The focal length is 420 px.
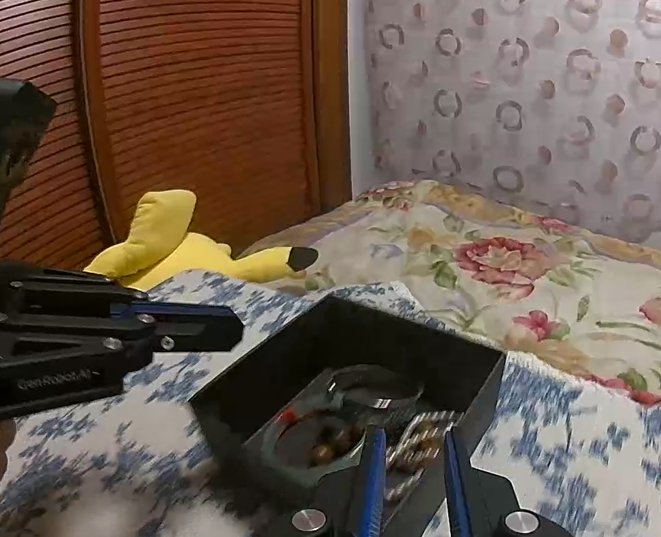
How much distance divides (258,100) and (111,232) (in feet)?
1.793

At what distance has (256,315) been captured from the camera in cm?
38.6

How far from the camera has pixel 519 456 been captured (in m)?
0.211

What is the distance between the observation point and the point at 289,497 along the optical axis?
0.176 meters

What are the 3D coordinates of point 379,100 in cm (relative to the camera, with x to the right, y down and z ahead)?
(23.0, -93.0, 218.5)

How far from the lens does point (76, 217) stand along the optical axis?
820 millimetres

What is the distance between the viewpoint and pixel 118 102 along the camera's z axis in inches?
31.50

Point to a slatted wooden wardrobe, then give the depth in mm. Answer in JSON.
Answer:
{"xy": [177, 46], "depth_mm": 875}

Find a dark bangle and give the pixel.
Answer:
(307,442)

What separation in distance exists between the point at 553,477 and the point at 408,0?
2.242 meters

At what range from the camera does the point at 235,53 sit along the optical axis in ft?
3.352

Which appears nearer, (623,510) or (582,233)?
(623,510)

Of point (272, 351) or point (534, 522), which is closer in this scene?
point (534, 522)

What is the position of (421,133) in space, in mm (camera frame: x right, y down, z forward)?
(451, -725, 2114)

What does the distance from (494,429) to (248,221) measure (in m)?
1.075

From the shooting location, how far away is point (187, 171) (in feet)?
3.322

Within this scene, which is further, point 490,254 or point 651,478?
point 490,254

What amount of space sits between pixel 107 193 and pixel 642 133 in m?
1.965

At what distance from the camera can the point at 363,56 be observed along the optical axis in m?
2.116
